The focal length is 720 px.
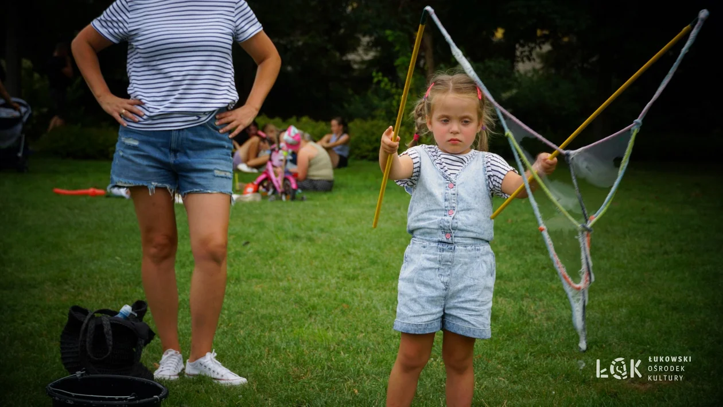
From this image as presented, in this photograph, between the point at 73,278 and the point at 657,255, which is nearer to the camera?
the point at 73,278

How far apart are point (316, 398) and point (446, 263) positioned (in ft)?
3.30

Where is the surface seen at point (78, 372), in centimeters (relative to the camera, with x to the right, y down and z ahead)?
(-103, 61, 261)

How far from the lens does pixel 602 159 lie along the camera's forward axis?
2.56 metres

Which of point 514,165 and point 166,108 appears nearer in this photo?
point 166,108

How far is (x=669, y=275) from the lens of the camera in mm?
5613

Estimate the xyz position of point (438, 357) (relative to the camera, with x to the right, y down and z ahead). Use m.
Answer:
(0.41, 0.81, 3.79)

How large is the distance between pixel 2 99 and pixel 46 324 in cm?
750

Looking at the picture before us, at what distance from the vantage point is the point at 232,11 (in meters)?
3.20

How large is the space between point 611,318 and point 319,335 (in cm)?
183

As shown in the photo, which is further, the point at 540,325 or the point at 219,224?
the point at 540,325

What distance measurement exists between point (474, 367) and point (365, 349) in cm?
59

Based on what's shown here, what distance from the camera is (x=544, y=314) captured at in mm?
4547

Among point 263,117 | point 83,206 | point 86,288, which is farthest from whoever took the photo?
point 263,117

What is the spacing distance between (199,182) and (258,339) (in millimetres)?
1215

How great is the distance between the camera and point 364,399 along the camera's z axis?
125 inches

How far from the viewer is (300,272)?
5.57 metres

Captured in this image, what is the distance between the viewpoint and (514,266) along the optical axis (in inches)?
229

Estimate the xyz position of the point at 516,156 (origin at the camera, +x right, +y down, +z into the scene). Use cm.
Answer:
(55, -17, 253)

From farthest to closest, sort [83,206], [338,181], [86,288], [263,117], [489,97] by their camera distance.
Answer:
[263,117] → [338,181] → [83,206] → [86,288] → [489,97]

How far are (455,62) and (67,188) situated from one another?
11543 mm

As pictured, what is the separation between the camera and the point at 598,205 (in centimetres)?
254

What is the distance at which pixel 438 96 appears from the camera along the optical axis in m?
2.67
